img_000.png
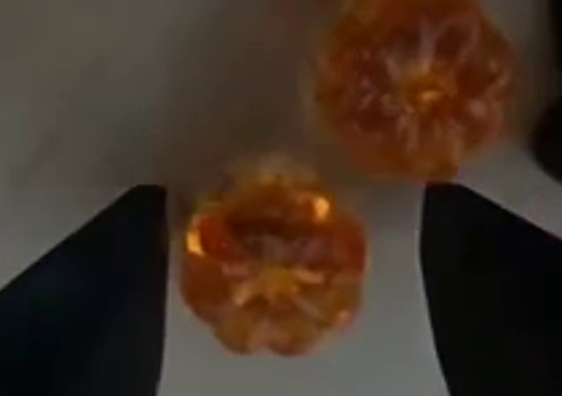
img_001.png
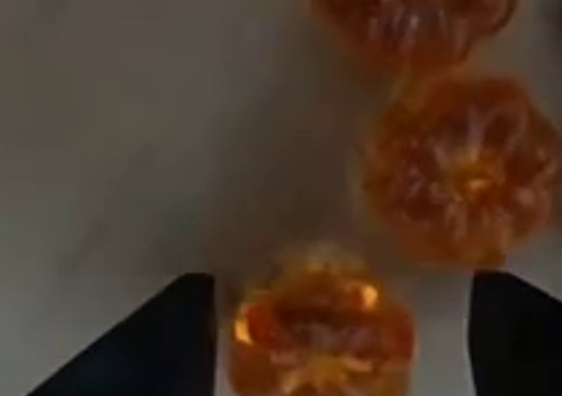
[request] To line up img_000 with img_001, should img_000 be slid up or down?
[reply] Down.
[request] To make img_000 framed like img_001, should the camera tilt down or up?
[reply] Up.
